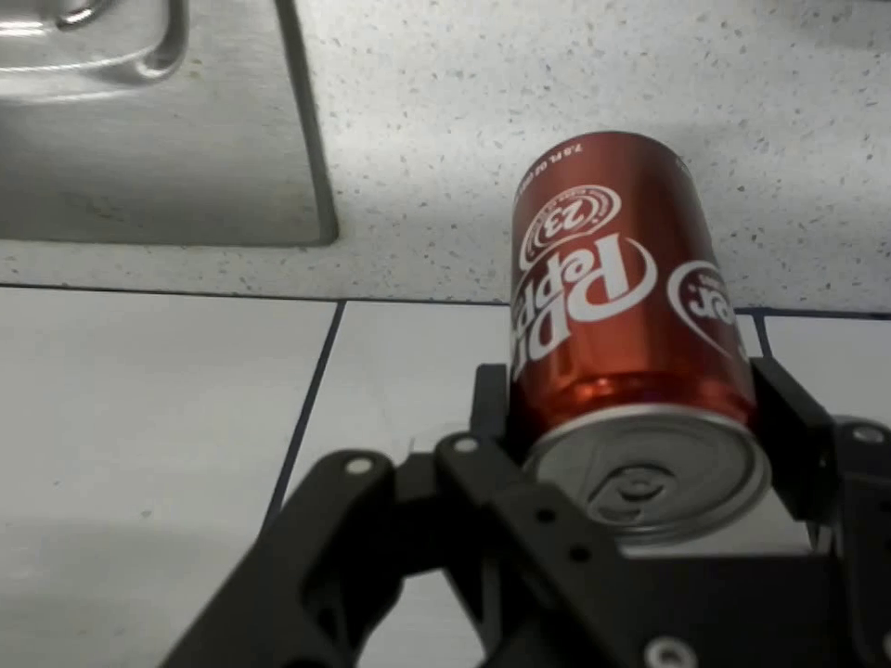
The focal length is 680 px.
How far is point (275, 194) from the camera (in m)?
0.291
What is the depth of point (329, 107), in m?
0.263
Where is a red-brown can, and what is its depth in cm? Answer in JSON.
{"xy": [633, 397], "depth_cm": 13.4}
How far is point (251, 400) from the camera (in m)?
0.300
